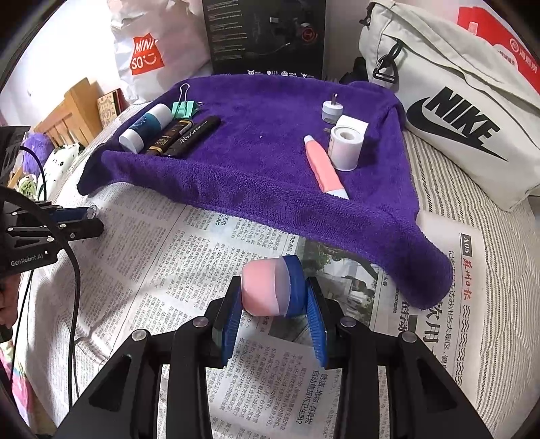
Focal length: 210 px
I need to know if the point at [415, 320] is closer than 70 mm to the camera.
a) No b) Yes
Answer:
a) No
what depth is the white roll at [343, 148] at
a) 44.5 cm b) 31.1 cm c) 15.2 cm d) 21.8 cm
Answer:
c) 15.2 cm
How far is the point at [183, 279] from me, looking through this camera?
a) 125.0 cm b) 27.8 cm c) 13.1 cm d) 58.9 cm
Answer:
c) 13.1 cm
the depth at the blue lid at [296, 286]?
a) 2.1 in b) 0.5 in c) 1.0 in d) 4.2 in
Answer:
d) 4.2 in
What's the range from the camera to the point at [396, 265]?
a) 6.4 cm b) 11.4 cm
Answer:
b) 11.4 cm
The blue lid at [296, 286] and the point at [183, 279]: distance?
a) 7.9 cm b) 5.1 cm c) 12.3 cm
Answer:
a) 7.9 cm
